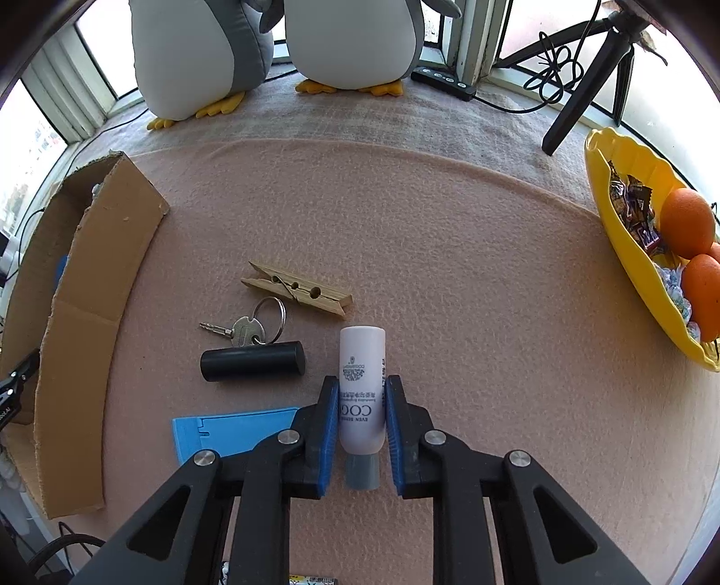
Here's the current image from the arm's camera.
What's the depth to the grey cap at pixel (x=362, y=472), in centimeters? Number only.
10.5
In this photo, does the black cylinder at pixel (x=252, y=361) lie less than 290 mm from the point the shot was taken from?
Yes.
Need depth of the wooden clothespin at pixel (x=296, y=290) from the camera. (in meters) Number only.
0.131
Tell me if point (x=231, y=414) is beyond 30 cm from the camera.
No.
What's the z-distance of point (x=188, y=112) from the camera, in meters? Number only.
0.203
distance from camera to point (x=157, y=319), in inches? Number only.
5.6
